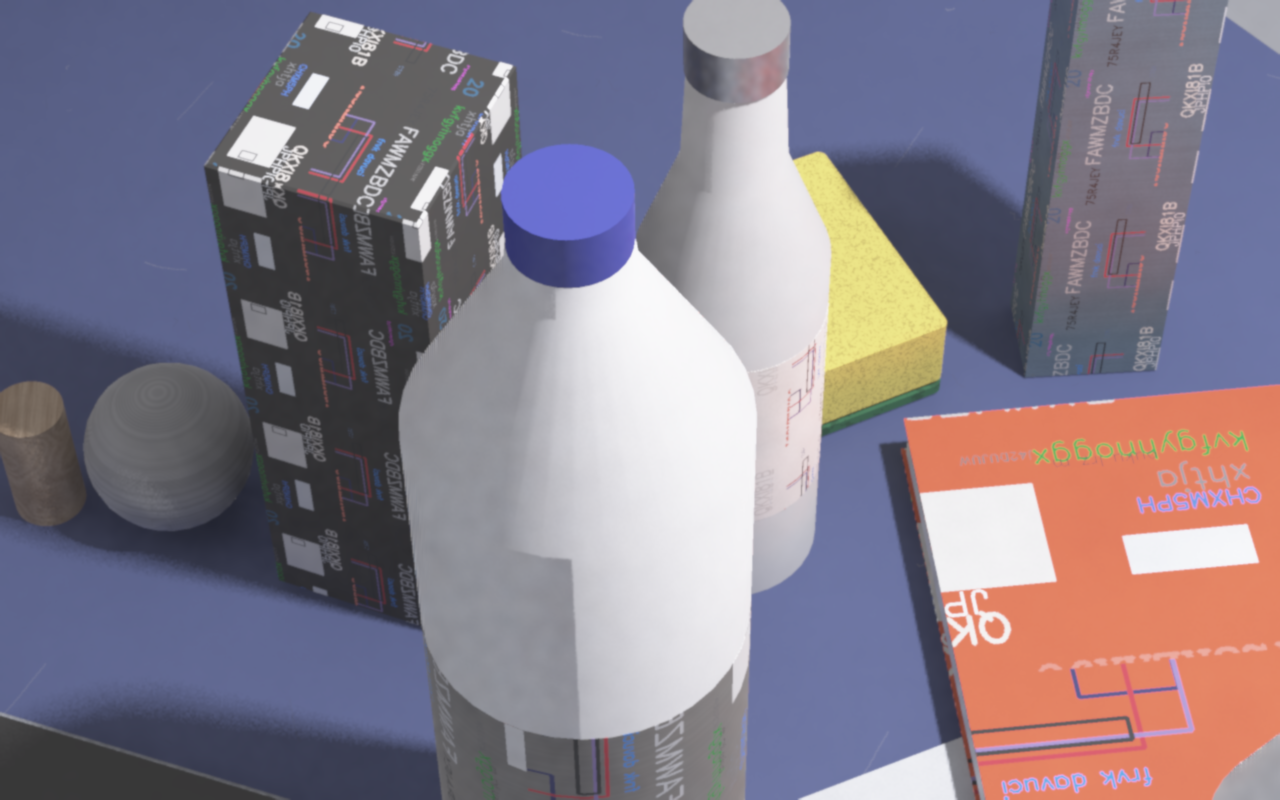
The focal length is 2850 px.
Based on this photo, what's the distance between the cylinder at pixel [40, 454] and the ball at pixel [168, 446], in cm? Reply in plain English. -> distance from the cylinder at pixel [40, 454] to the ball at pixel [168, 446] is roughly 5 cm
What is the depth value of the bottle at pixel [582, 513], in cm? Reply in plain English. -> Seen from the camera, the bottle at pixel [582, 513] lies at a depth of 67 cm.
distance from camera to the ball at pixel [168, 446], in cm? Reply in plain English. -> The distance from the camera to the ball at pixel [168, 446] is 93 cm.
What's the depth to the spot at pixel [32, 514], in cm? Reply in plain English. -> The spot at pixel [32, 514] sits 97 cm from the camera.
